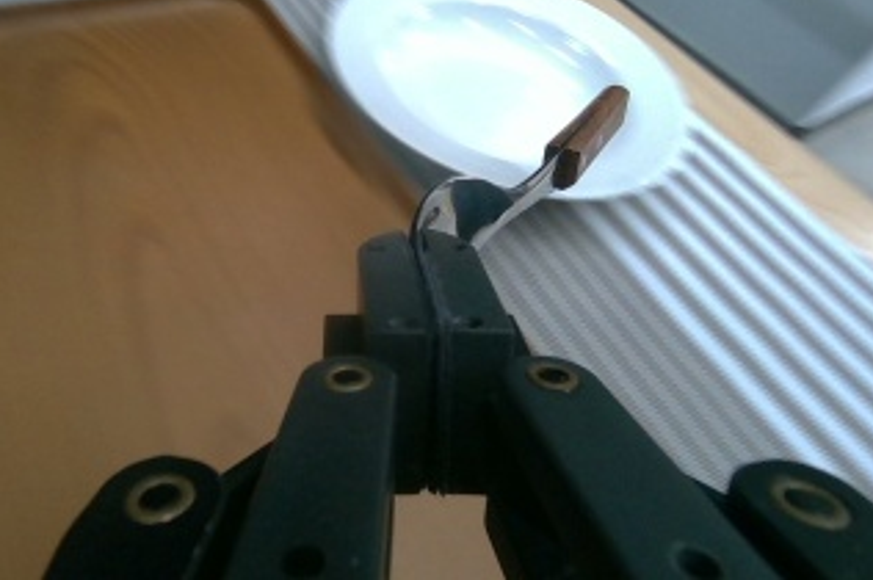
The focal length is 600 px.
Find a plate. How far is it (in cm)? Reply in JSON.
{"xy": [473, 56], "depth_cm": 37.0}
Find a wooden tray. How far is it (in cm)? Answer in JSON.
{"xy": [84, 194], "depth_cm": 26.9}
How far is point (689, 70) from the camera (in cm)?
44.6
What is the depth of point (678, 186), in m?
0.350
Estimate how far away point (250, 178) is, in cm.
29.2
